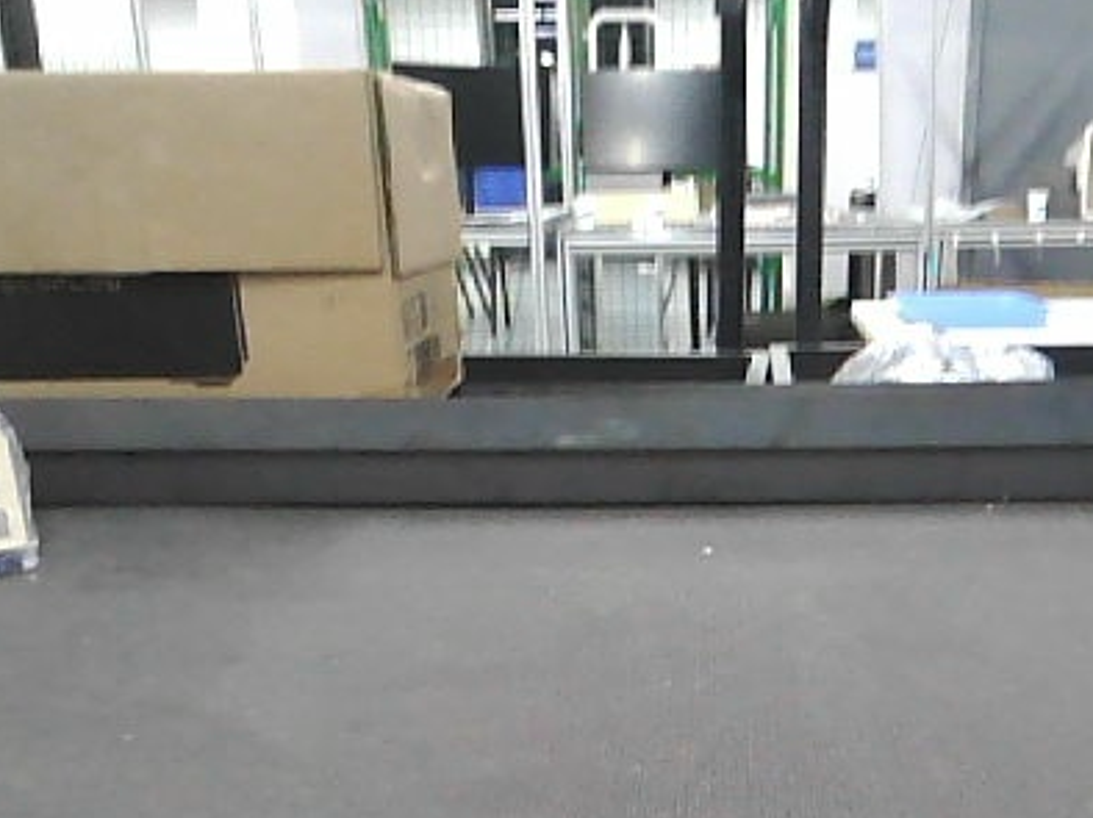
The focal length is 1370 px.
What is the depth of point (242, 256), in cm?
90.5
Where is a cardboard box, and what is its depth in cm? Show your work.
Pixel: (264, 206)
Opposite edges: (133, 73), (133, 389)
Size in pixels = 389 - 73 = 316 px
Actual size ≈ 20.3 cm
Distance from the camera = focal length · actual size / size in pixels = 1370 · 20.3 / 316 = 88.0 cm
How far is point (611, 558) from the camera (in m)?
0.81
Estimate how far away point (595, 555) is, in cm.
81.8
